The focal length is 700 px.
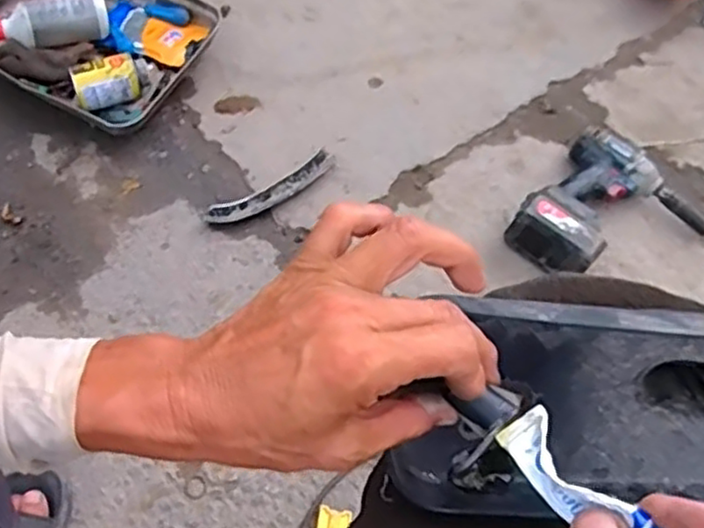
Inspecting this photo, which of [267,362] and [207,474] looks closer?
[267,362]

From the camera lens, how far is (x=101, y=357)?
312 millimetres

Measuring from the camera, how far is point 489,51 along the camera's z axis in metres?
1.196

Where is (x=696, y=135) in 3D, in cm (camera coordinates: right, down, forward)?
(51.3, -19.3, 117.4)

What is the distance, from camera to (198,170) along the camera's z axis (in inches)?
39.68

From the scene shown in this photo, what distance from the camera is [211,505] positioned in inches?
30.70

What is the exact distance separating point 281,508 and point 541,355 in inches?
19.79

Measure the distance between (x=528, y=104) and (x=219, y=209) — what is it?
0.523 m

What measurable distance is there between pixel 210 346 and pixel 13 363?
89mm

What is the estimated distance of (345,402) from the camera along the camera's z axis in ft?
0.932

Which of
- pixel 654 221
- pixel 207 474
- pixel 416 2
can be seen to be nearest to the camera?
pixel 207 474

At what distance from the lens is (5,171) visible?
3.130 ft

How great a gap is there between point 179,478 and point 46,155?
20.46 inches

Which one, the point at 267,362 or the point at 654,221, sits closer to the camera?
the point at 267,362

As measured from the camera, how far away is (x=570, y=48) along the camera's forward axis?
1216mm

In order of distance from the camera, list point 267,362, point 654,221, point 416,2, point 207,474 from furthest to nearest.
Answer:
point 416,2 > point 654,221 > point 207,474 > point 267,362

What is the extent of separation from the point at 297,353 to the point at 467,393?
3.31 inches

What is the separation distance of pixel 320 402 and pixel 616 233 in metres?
0.875

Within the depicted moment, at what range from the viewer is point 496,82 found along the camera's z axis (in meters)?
1.168

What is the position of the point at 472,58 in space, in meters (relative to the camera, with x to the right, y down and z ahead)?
(0.183, -0.330, 1.185)

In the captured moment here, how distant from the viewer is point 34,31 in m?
0.995

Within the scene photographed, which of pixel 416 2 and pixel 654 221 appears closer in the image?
pixel 654 221

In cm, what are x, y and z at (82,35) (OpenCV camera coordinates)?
(-42.1, -35.3, 103.8)
